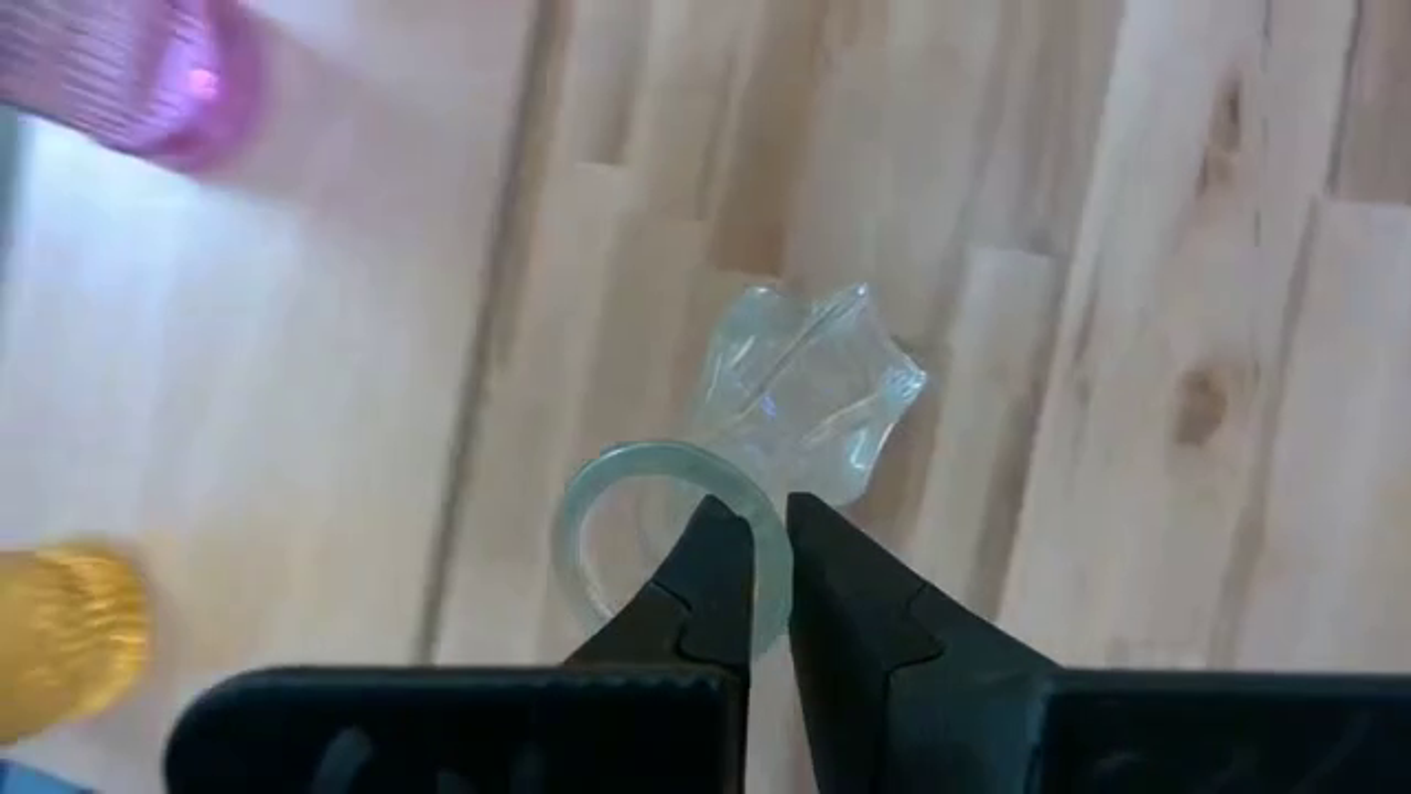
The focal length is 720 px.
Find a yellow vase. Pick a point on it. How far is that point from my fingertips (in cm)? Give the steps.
Where the fingertips would meet: pixel (776, 528), depth ~ 11.0 cm
Yellow vase: pixel (76, 618), depth ~ 23.2 cm
Forward = object depth - fingertip depth = 23.2 - 11.0 = 12.2 cm
Right of the fingertips ~ -21.8 cm
Down from the fingertips ~ 5.2 cm
Distance = sqrt(forward**2 + right**2 + down**2) = sqrt(12.2**2 + (-21.8)**2 + 5.2**2) = 25.5 cm
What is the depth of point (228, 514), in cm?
24.7
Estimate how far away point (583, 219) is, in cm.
37.7
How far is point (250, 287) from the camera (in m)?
0.25
